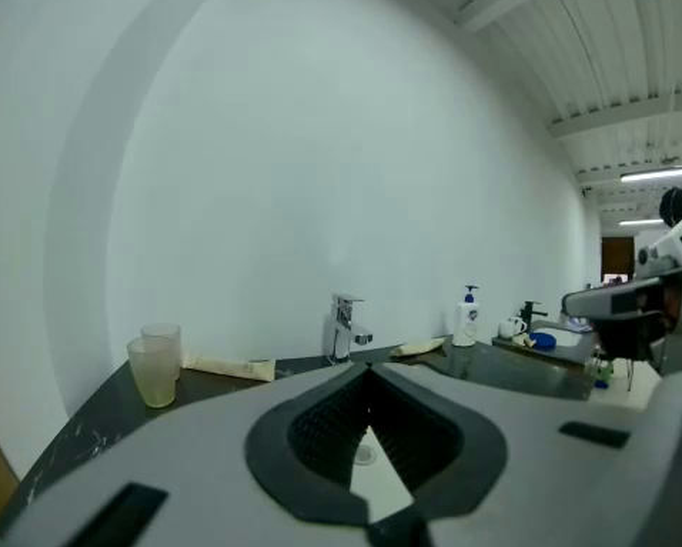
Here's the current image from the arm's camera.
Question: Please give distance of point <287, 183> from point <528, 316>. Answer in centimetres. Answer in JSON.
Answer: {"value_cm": 153.6}

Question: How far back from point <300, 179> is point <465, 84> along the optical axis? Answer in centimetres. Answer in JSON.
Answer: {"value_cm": 29.5}

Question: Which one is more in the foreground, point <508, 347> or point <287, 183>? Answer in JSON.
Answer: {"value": "point <287, 183>"}

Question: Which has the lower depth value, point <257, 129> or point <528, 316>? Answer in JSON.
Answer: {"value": "point <257, 129>"}

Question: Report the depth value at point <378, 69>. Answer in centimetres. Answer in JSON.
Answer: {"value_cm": 59.6}

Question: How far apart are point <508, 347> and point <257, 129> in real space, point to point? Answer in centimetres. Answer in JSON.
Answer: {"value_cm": 136.9}

